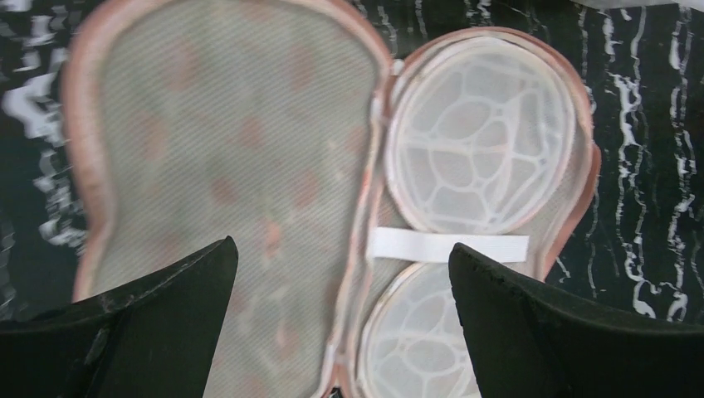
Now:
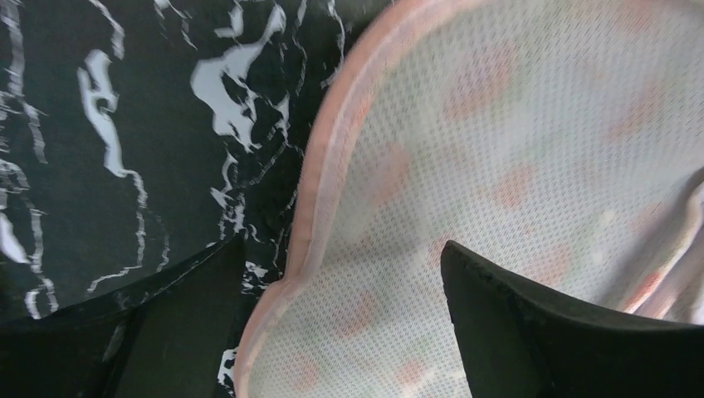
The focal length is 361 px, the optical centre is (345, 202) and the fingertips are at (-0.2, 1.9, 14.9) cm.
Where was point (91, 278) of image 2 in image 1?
out of view
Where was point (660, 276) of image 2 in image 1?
[369, 172]
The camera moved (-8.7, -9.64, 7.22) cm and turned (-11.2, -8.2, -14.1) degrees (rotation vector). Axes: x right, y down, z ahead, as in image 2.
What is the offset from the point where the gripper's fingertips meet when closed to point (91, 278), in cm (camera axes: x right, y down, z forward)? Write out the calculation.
Match in image 1: out of view, so can't triangulate
Estimated depth ≈ 18.0 cm
Right of the camera ≈ -12.9 cm
Down from the camera ≈ 3.8 cm
From the fingertips = (right, down, depth) - fingertips = (-12.9, 3.8, 18.0) - (-0.2, 1.9, 14.9) = (-12.7, 1.9, 3.1) cm
Is that point where the fingertips would close? no
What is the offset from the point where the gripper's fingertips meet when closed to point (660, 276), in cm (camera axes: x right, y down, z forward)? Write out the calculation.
Match in image 1: (369, 172)
Lens distortion: small
Without the rotation = (369, 172) rotated by (11.2, 8.2, 14.1) degrees = (439, 112)
Shift in x = 439 - 660 = -221 px
Pixels from centre = 439 - 345 = 94 px
Depth = (focal length · move right - pixels from centre · move ahead) / shift = (361 · (-8.7) - 94 · 7.22) / (-221) = (-3140.7 - 678.68) / (-221) = -3819.38 / (-221) = 17.3 cm
Right of the camera ≈ 15.4 cm
Down from the camera ≈ 3.6 cm
From the fingertips = (right, down, depth) - fingertips = (15.4, 3.6, 17.3) - (-0.2, 1.9, 14.9) = (15.6, 1.7, 2.4) cm
Is that point where the fingertips would close? no
